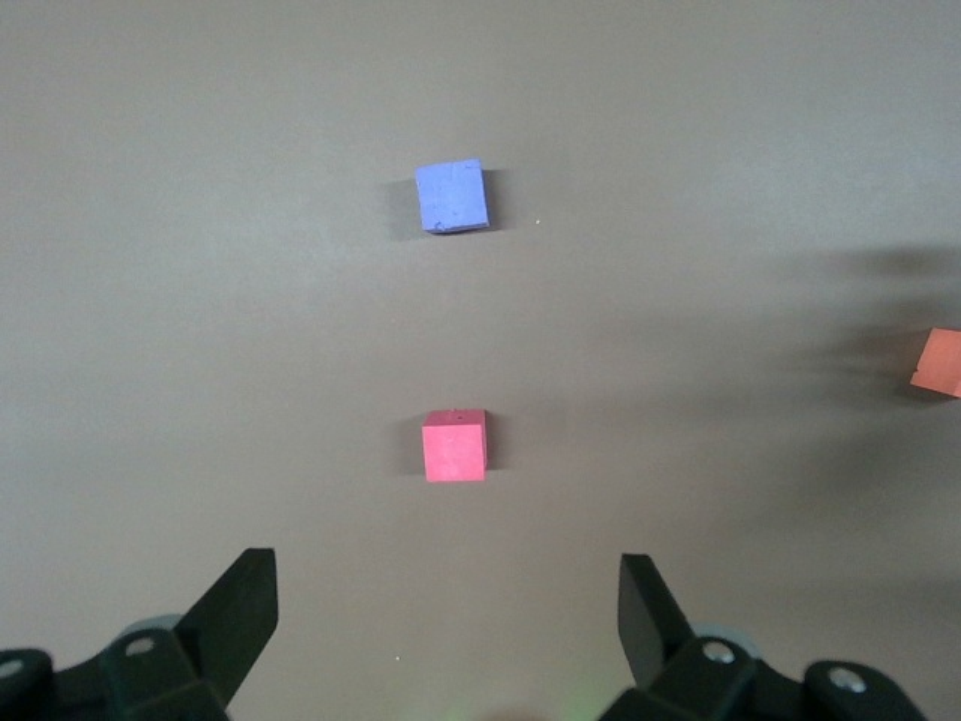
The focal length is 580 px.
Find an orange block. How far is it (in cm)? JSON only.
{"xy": [939, 362], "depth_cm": 58.5}
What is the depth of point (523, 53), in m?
0.572
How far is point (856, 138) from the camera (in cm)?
57.5
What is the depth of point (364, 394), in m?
0.638
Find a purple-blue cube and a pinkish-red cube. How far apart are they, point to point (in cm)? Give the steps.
Purple-blue cube: pixel (451, 197), depth: about 54.2 cm
Pinkish-red cube: pixel (452, 446), depth: about 58.6 cm
Difference in the image plane: about 23.8 cm
Depth difference = 58.6 - 54.2 = 4.4 cm
Straight-line distance = sqrt(difference in the image plane^2 + depth difference^2) = sqrt(23.8^2 + 4.4^2) = 24.2 cm
